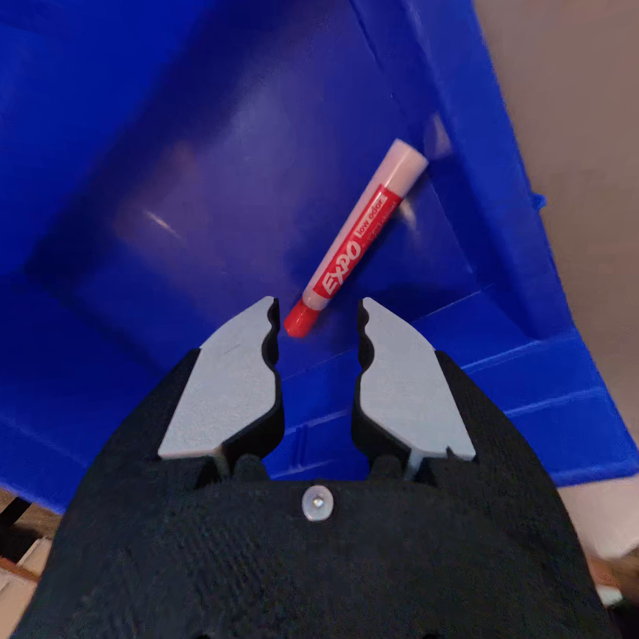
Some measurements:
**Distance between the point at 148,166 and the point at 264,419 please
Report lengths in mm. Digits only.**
159

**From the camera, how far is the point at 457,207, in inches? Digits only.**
4.8

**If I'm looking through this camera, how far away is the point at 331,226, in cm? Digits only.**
15.4

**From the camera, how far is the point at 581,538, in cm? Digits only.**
31.2

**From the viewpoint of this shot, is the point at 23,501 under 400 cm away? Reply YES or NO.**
YES.

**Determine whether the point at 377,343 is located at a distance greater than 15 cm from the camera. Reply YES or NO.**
NO.

